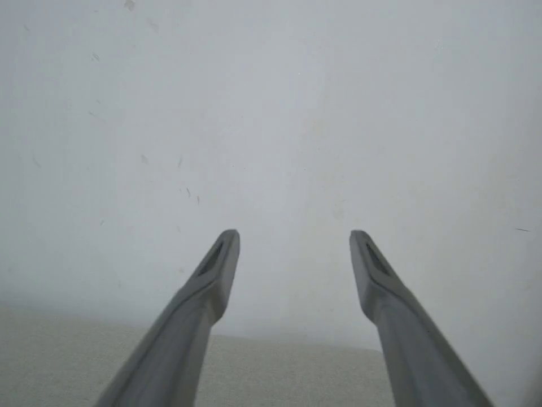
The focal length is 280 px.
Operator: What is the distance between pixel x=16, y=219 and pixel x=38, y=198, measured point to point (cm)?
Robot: That's roughly 7.6 centimetres.
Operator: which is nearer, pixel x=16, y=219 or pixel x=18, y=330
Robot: Pixel x=18, y=330, by the look of it.
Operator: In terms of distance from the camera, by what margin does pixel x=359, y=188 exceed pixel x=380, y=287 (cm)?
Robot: The gap is 40.9 centimetres.
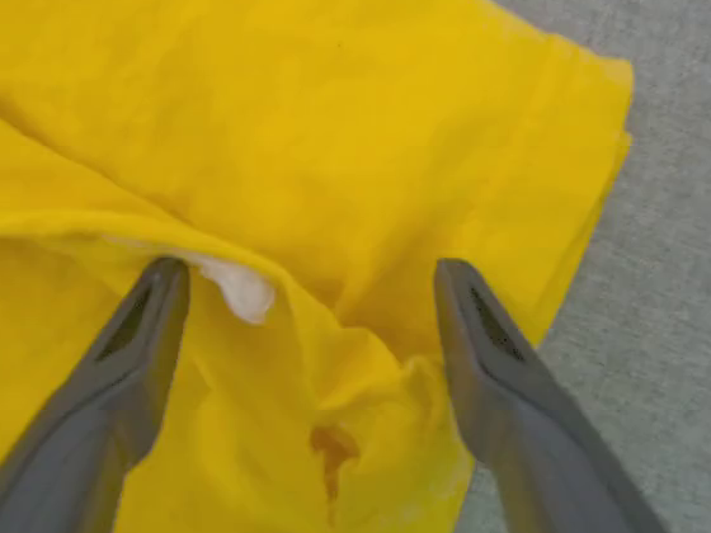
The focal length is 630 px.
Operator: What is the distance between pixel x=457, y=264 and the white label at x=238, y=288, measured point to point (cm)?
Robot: That's roughly 3.6 centimetres.
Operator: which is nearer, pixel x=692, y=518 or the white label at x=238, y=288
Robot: The white label at x=238, y=288, by the look of it.
